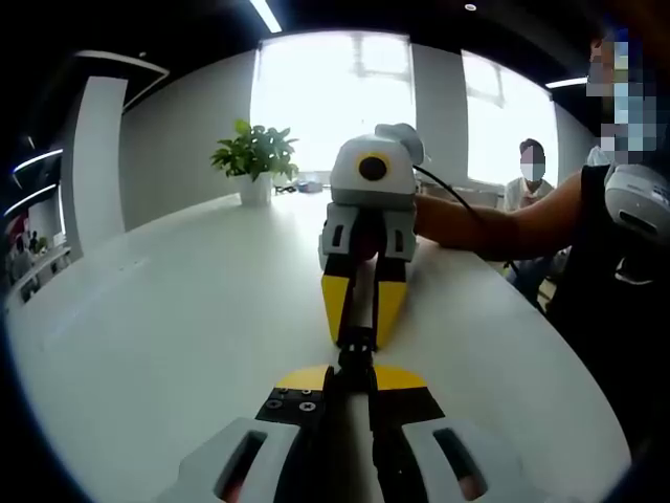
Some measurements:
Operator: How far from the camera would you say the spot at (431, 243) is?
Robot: 14.1 in
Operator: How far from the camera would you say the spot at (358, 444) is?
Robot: 3.3 in
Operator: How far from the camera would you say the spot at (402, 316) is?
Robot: 7.1 in
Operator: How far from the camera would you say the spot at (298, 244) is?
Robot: 13.9 in
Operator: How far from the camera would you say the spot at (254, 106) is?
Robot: 71.5 in
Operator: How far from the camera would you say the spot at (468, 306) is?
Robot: 7.4 in
